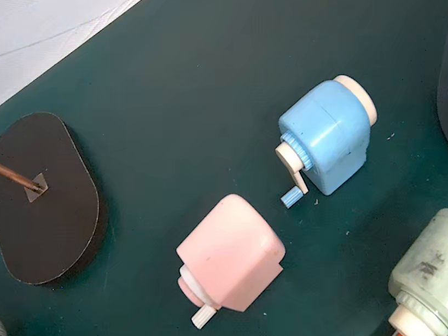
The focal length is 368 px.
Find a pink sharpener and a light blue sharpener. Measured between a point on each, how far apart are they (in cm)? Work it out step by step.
Pink sharpener: at (232, 250), depth: about 26.4 cm
Light blue sharpener: at (328, 137), depth: about 28.1 cm
Gap across the image: about 10.5 cm
Depth gap = 28.1 - 26.4 = 1.7 cm
Distance = sqrt(gap across the image^2 + depth gap^2) = sqrt(10.5^2 + 1.7^2) = 10.6 cm
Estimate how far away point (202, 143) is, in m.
0.40
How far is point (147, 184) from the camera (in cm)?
40.1
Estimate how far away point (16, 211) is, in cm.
40.8
